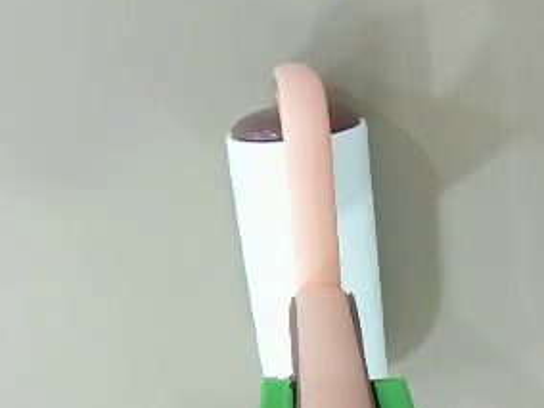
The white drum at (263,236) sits 21.8 cm from the camera.
